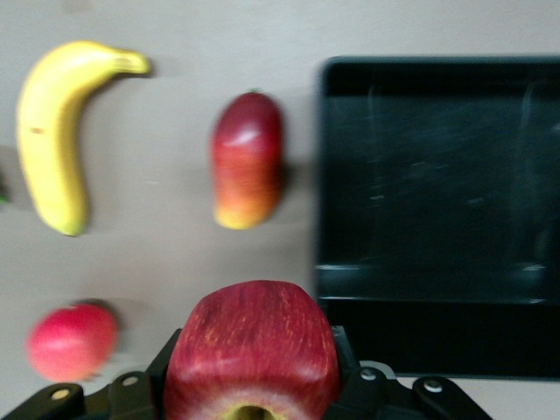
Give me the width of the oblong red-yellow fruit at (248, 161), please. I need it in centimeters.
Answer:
About 5.9 cm across.
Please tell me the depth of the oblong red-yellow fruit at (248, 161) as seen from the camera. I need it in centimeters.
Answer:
Its depth is about 26.8 cm.
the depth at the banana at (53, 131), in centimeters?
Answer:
Looks like 29.4 cm.
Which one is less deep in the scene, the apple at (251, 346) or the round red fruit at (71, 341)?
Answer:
The apple, it seems.
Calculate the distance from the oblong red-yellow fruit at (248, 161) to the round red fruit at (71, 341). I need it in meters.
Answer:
Around 0.254 m.
